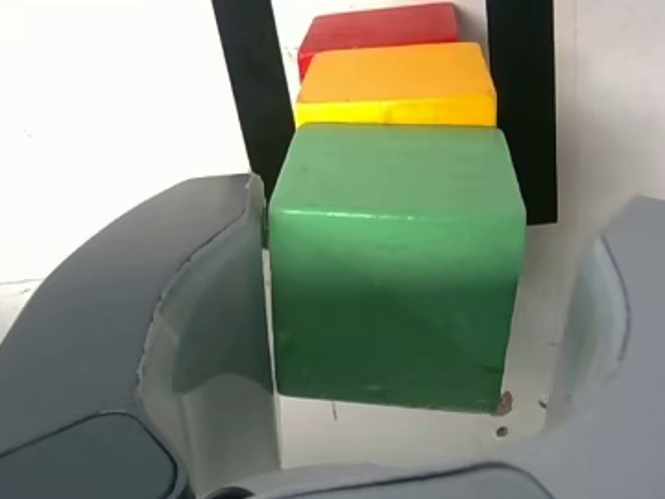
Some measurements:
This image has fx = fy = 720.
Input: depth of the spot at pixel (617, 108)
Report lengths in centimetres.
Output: The spot at pixel (617, 108) sits about 22.3 cm away.
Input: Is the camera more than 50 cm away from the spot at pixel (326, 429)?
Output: no
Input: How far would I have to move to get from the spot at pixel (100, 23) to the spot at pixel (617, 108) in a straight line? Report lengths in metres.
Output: Roughly 0.160 m.
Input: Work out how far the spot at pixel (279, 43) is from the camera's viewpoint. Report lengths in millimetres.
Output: Somewhere near 221 mm.
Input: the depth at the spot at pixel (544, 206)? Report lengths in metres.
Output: Depth: 0.241 m.
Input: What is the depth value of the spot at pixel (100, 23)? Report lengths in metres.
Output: I'd say 0.222 m.
